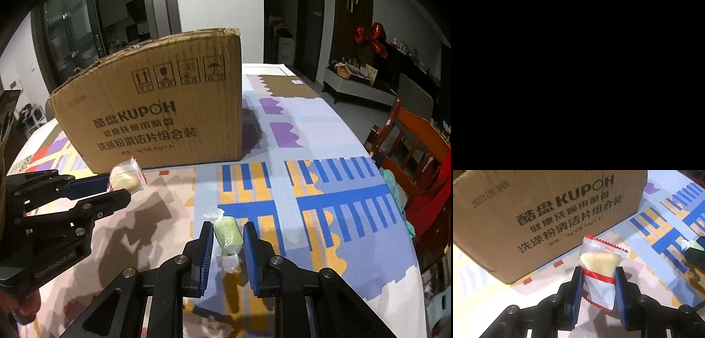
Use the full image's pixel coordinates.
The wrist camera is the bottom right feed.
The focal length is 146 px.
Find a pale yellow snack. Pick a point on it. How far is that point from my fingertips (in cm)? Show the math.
Where the fingertips would meet: pixel (598, 272), depth ≈ 13.1 cm
Pale yellow snack: pixel (599, 269), depth ≈ 11.5 cm
Ahead = object depth - fingertip depth = 11.5 - 13.1 = -1.6 cm
Right of the fingertips ≈ 0.1 cm
Down from the fingertips ≈ -0.6 cm
Distance = sqrt(ahead^2 + right^2 + down^2) = sqrt((-1.6)^2 + 0.1^2 + (-0.6)^2) = 1.7 cm
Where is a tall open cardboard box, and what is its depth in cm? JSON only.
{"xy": [543, 196], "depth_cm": 11.1}
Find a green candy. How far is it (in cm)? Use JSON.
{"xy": [691, 244], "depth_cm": 13.8}
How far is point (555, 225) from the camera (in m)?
0.14
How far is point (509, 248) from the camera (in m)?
0.12
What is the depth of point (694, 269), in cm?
17.2
